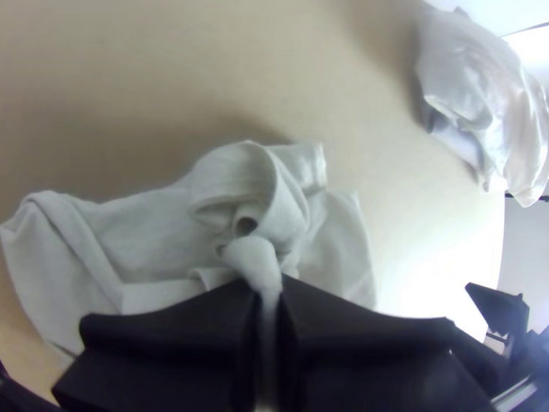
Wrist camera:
Q1. What's the z-distance of pixel x=326, y=56 from the camera? Report lengths in mm.
A1. 230

Q2. what is distance of pixel x=71, y=40 to the camera
Report lengths in mm.
A2. 144

Q3. What is the distance between the camera and pixel x=205, y=222? Report lengths in mm.
A3. 143

Q4. Need depth of pixel x=194, y=243 from the camera. Report lengths in mm.
A4. 158

Q5. Estimate the distance between the camera and pixel x=349, y=101. Report lengths in mm.
A5. 241

Q6. is pixel x=158, y=51 further away than 80 millimeters from cam
A6. yes

